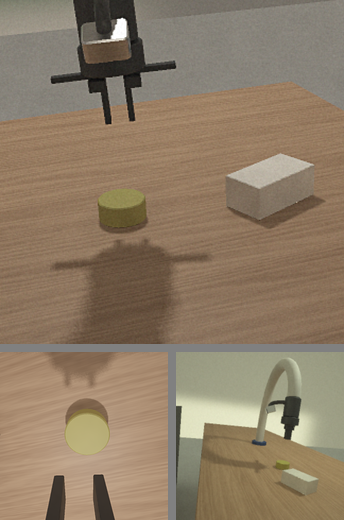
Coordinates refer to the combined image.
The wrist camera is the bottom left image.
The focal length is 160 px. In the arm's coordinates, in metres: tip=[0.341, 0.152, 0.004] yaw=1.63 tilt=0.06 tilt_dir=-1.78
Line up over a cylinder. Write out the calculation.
Cylinder: pixel (87, 432)
Where the gripper would land: (82, 436)
Gap right in the image ≈ 0.005 m
Gap up in the image ≈ 0.006 m
Image right, in the arm's axes = (cos(yaw), sin(yaw)) = (cos(1.63), sin(1.63)) = (-0.059, 0.998)
Image up, in the arm's axes = (-sin(yaw), cos(yaw)) = (-0.998, -0.059)
Move = gap right * image right + gap up * image up = 0.005 * (-0.059, 0.998) + 0.006 * (-0.998, -0.059) = (-0.006, 0.005) m
Goal = tip + move = (0.341, 0.152) + (-0.006, 0.005) = (0.335, 0.157) m
Length of the move = sqrt((-0.006)^2 + 0.005^2) = 0.008 m
Lined up already (within 0.02 m)? 0.008 < 0.02, so yes
